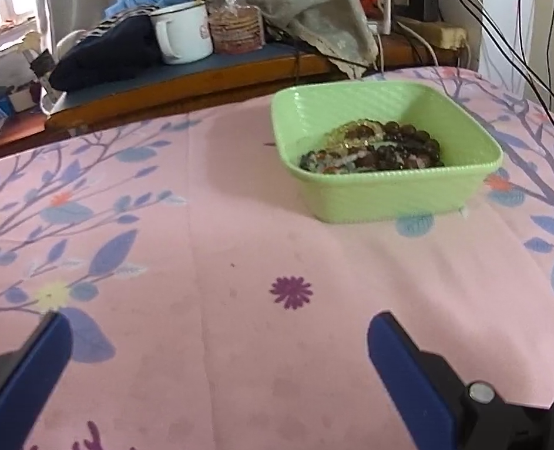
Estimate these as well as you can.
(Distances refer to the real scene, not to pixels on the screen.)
pixel (x=134, y=66) → pixel (x=214, y=124) length = 18.3 cm
pixel (x=321, y=342) camera distance = 19.6 cm
more distant of pixel (x=394, y=65) / pixel (x=361, y=252) = Pixel (x=394, y=65)
